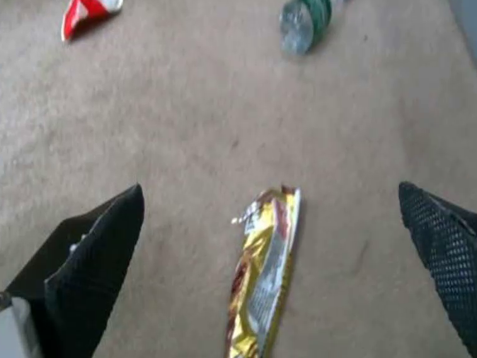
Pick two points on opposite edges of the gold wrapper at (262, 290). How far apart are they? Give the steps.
Physical size ≈ 5.3 cm
Opposite edges: (231, 286), (285, 294)
Size in the image = √((285 - 231)² + (294 - 286)²) = 55 px
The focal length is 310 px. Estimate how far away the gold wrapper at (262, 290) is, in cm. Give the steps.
Depth = focal length · physical size / size in the image = 310 · 5.3 / 55 = 29.9 cm
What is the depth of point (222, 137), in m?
0.418
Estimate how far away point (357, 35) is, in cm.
48.3
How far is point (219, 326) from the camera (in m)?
0.306
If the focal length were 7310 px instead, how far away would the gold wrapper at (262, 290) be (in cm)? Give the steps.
Depth = focal length · physical size / size in the image = 7310 · 5.3 / 55 = 704.4 cm
